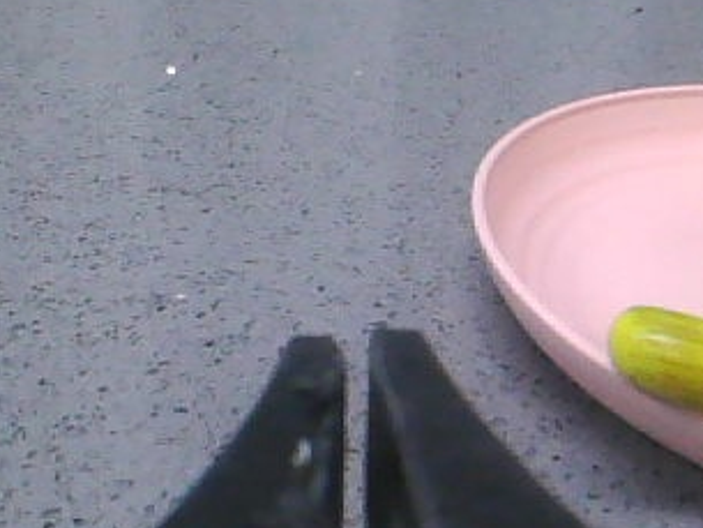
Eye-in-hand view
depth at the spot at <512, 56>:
47.9cm.
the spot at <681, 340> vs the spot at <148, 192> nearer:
The spot at <681, 340>.
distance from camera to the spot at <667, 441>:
23.5cm.
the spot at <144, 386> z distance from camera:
26.3cm.
